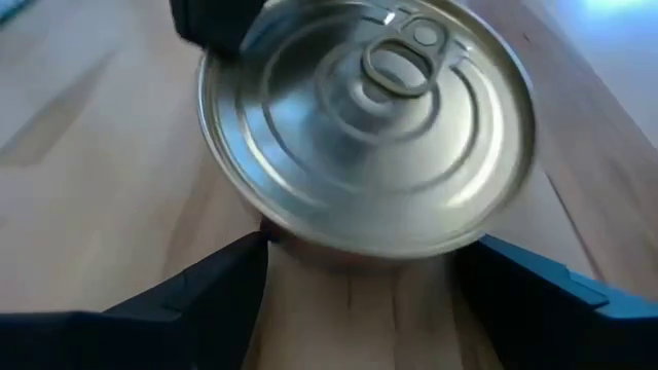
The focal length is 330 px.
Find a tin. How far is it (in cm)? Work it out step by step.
Location: (371, 122)
Edge pixels: (203, 130), (534, 130)
Span in pixels = 534 - 203 = 331 px
Physical span ≈ 8.4 cm
Depth = focal length * physical span / span in pixels = 330 * 8.4 / 331 = 8.4 cm
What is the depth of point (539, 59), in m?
0.16
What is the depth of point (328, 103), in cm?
8.3
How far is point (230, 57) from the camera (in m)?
0.08
